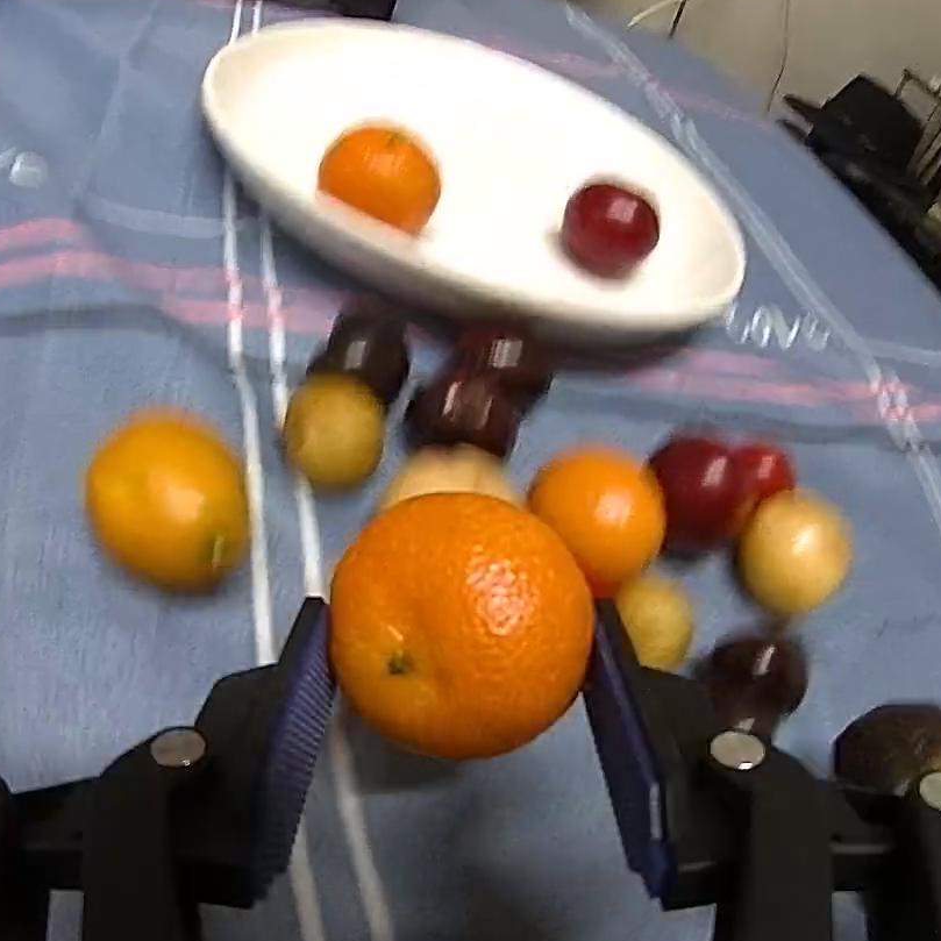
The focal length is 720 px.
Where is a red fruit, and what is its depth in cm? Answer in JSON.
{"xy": [613, 226], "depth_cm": 27.5}
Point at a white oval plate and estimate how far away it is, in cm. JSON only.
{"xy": [510, 130], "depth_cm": 37.0}
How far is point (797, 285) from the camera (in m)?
0.371
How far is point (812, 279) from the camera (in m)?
0.384
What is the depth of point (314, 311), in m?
0.231
